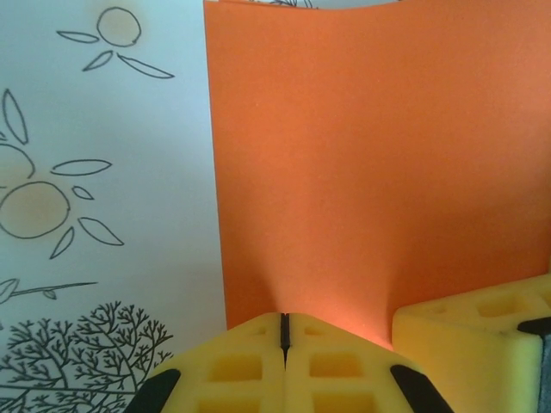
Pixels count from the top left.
Comparing how far the spot at column 128, row 40 and the spot at column 372, row 233 are from the camera, the nearer is the spot at column 128, row 40.
Comparing how far the spot at column 113, row 231 and the spot at column 388, row 172 are from the camera, the nearer is the spot at column 113, row 231.
From where the picture was taken, the sheet at column 370, row 155 is about 10.1 cm away.
The range from the camera to the spot at column 301, row 317 is 8.6 cm.
The range from the camera to the spot at column 416, row 327 is 9.7 cm.
The estimated distance from the spot at column 128, row 40 to the sheet at column 370, row 155 is 7.0 cm.
